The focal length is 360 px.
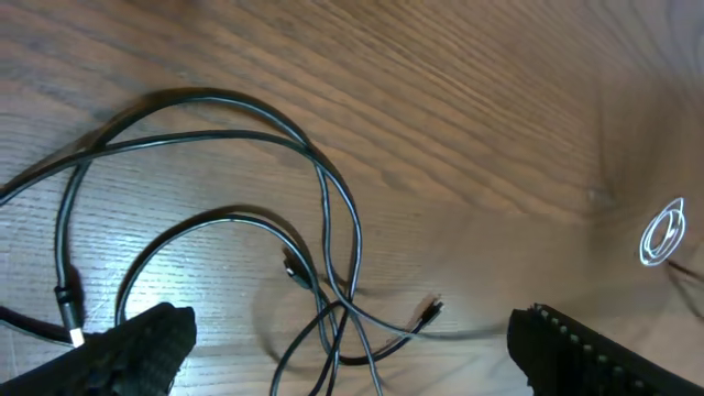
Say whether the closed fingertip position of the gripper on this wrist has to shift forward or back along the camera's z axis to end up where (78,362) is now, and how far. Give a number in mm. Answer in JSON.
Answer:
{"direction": "back", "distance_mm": 32}

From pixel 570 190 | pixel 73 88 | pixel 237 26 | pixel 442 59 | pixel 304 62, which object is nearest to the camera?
pixel 73 88

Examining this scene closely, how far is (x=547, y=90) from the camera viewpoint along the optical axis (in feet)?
1.07

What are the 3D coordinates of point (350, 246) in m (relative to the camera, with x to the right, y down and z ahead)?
(-0.003, 0.037, 0.274)

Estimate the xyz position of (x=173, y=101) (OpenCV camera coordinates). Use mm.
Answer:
(-92, -49, 181)

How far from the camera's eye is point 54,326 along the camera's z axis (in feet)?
0.63

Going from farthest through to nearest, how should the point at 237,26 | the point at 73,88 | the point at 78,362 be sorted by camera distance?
1. the point at 237,26
2. the point at 73,88
3. the point at 78,362

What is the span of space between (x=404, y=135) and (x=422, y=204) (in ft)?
0.21

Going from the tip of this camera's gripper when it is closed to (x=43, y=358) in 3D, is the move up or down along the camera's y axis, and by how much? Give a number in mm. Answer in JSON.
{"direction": "down", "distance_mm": 54}

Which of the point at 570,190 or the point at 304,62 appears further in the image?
the point at 570,190

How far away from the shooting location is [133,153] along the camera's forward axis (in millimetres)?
182

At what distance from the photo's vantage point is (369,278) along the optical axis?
0.30 metres

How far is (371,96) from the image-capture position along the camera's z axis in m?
0.24

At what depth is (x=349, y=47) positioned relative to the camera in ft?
0.72

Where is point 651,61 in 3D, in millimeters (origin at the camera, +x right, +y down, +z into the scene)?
(336, -155, 400)

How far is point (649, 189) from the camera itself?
521mm

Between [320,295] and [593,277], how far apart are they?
462mm

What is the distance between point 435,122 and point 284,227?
0.14m

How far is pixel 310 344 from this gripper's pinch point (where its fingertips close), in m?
0.21

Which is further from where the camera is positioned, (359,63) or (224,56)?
(359,63)

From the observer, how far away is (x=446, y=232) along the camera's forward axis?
1.063 ft

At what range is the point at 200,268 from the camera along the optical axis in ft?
0.72

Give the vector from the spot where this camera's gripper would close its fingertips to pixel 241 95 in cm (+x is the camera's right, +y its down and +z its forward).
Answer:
(-6.2, -9.1, 10.3)

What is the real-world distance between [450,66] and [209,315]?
243 millimetres

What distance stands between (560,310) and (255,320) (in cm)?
45.0

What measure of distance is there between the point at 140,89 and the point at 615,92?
1.467 ft

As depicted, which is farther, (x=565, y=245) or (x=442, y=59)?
(x=565, y=245)
